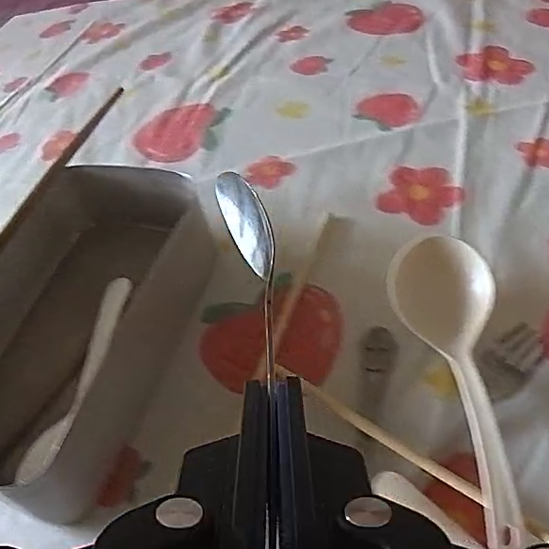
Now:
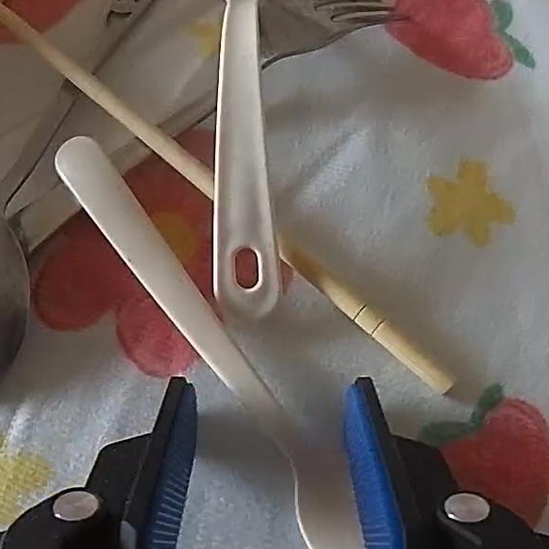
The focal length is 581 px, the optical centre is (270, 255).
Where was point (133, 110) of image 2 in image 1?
[411, 448]
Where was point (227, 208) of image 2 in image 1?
[493, 507]
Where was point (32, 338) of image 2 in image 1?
out of view
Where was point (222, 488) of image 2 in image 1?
out of view
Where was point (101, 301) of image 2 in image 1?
out of view
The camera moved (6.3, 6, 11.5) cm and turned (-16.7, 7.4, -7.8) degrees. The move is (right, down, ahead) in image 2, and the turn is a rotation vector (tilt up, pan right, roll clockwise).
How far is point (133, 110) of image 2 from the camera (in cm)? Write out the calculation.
In image 1: (411, 448)
Lens distortion: too large to triangulate
Depth by eye ≈ 16.6 cm
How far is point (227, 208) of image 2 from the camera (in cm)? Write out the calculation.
In image 1: (493, 507)
Lens distortion: too large to triangulate
Depth by eye ≈ 13.3 cm
